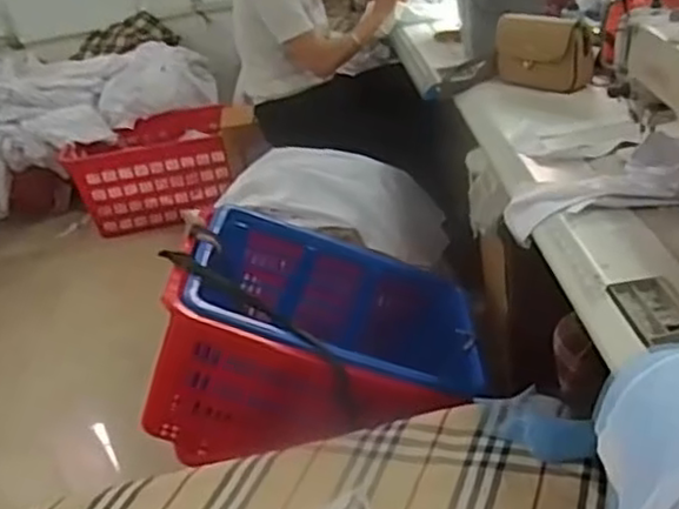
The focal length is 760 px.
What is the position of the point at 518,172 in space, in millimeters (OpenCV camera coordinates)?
(283, -131, 1167)

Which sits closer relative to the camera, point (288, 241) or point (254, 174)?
point (288, 241)

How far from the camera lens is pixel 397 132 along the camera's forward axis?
242.4 cm

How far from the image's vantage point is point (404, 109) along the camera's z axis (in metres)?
2.408

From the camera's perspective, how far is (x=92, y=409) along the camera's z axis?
212.7 centimetres

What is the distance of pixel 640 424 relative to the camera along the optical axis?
645 millimetres

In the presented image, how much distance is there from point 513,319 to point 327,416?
1.556 feet

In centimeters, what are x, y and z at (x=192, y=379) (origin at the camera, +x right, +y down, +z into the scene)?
(-24.0, 20.8, 130.7)

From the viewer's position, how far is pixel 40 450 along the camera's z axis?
2024mm

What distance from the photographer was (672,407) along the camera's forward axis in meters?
0.626

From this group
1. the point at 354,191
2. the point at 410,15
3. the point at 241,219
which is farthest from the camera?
the point at 410,15

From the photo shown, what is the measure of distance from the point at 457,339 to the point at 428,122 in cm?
110.6

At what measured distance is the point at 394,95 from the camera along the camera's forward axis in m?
2.393

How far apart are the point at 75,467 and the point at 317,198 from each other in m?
0.936

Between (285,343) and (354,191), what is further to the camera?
(354,191)

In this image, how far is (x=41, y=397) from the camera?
214.2cm

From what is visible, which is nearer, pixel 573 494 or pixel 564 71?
pixel 573 494

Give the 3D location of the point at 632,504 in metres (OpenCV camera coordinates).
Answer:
(0.254, 0.217, 0.626)

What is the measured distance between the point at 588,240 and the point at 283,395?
2.047 feet

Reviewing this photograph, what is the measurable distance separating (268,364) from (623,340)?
69.1cm

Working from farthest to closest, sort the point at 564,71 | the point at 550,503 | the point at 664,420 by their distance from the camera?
the point at 564,71 → the point at 550,503 → the point at 664,420

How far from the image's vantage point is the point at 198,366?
4.249 feet

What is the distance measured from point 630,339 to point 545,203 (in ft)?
1.068
